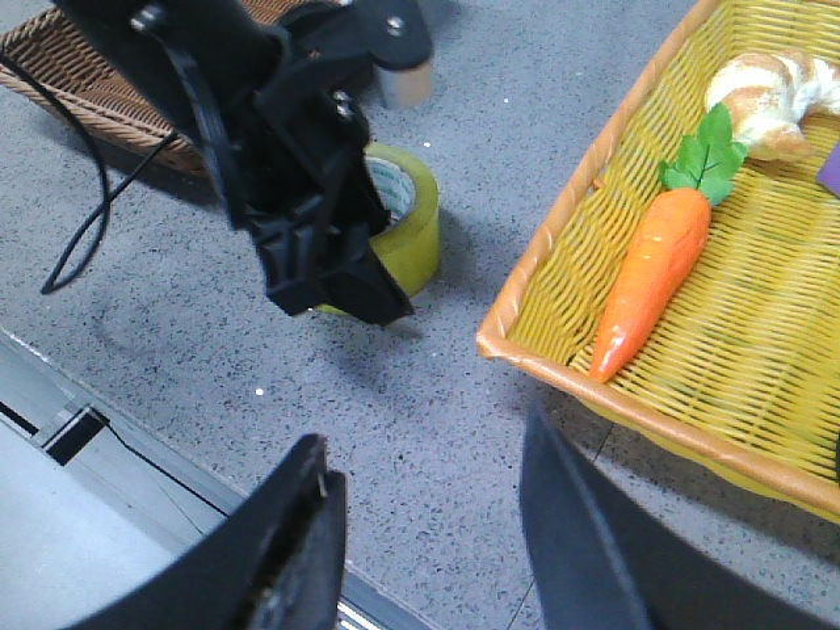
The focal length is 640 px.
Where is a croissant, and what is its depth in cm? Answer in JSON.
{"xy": [768, 91], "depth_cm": 42.0}
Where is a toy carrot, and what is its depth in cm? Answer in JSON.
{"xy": [670, 239], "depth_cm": 36.8}
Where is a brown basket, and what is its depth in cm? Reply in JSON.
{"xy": [45, 45], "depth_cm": 53.3}
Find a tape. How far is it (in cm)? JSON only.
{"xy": [407, 248], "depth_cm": 37.4}
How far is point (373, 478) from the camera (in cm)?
33.1
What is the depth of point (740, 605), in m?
0.063
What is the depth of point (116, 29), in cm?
21.9
